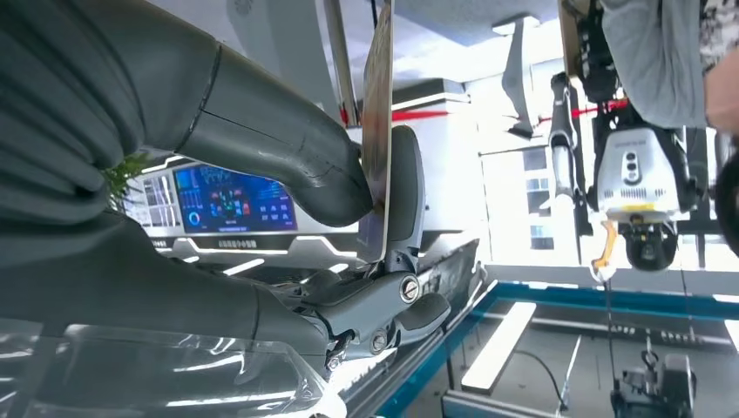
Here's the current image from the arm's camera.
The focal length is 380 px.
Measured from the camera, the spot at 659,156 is 148.3 centimetres away.
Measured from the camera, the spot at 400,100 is 542.1 centimetres away.
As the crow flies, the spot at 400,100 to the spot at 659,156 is 424.0 centimetres.
